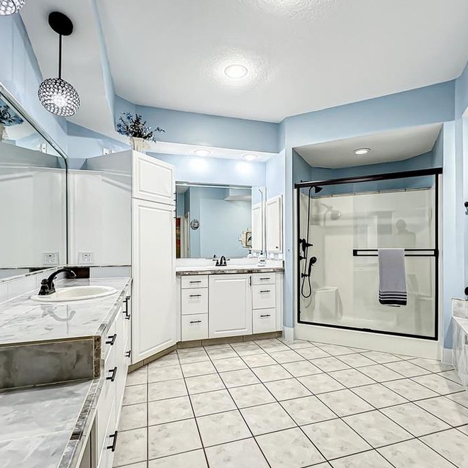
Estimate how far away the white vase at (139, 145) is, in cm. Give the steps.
Opposite edges: (129, 141), (151, 147)
Actual size: about 21.3 cm
Size in the image = sqrt((151 - 129)^2 + (147 - 141)^2) = 23 px
Focal length: about 300 px
Distance = focal length * actual size / size in the image = 300 * 21.3 / 23 = 277.8 cm
